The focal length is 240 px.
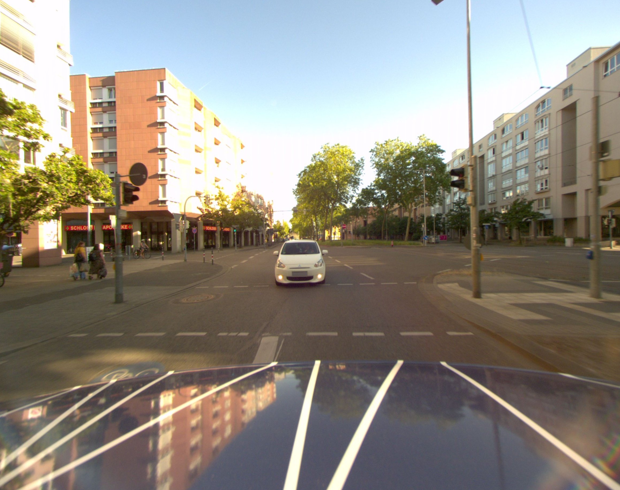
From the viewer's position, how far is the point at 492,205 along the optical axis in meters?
43.9

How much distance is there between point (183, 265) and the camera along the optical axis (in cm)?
1596

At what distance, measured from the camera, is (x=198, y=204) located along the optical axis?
3200 cm

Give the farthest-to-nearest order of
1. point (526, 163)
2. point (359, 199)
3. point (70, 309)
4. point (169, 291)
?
1. point (359, 199)
2. point (526, 163)
3. point (169, 291)
4. point (70, 309)

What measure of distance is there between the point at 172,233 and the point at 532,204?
163 ft

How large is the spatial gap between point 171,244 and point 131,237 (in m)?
5.65

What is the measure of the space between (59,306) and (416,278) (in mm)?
10959

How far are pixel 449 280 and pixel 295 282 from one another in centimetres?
515

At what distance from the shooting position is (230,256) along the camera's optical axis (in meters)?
22.4

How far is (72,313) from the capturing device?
6223mm

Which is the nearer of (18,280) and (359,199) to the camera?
(18,280)

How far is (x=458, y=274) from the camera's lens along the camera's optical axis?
9.48 m

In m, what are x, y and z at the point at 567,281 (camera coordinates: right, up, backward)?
(8.49, -1.21, -7.77)

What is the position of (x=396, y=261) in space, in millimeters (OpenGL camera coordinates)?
(5405, -1003, -15003)

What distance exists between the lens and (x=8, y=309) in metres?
6.84

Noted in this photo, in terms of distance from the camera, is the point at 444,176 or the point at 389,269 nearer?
the point at 389,269

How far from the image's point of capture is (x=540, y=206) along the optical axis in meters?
33.5

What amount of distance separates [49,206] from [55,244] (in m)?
9.25

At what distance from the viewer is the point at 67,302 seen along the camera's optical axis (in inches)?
292

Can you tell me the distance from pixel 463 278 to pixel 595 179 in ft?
13.6

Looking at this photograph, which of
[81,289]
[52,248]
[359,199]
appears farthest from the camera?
[359,199]

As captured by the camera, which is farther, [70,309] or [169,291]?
[169,291]

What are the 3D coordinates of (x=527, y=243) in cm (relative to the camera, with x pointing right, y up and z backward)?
(3171, 20, -3433)
